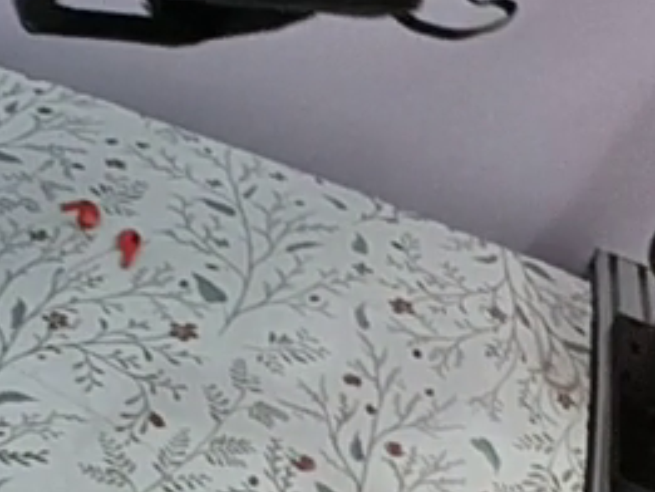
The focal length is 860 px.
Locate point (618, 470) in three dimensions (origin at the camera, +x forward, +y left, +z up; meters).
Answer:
(0.483, -0.177, -0.131)

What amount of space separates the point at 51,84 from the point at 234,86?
0.171 metres

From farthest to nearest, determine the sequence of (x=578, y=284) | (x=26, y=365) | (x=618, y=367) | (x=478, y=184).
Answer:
(x=478, y=184)
(x=578, y=284)
(x=618, y=367)
(x=26, y=365)

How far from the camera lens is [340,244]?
2.085 feet

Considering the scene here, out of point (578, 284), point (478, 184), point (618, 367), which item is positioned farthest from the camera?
point (478, 184)

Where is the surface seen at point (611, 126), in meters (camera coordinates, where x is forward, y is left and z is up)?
(0.703, -0.244, 0.098)

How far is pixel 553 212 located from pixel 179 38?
0.503m

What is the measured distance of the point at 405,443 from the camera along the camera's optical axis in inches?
18.53

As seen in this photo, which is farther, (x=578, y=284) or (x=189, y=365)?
(x=578, y=284)

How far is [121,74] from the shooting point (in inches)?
31.51

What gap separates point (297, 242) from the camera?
0.623m

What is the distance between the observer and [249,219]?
63.1cm

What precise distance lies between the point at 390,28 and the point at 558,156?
181mm

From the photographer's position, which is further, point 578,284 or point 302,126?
point 302,126

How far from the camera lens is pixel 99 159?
0.653 metres

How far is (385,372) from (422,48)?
1.038 ft

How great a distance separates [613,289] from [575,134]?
13.3cm

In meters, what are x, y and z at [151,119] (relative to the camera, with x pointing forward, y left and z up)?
(0.740, 0.154, 0.112)

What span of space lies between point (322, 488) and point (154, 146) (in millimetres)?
367

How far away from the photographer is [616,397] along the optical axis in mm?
552

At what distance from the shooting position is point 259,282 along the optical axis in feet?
1.857

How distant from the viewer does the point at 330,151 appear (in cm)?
78.3

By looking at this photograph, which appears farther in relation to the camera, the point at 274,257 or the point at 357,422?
the point at 274,257
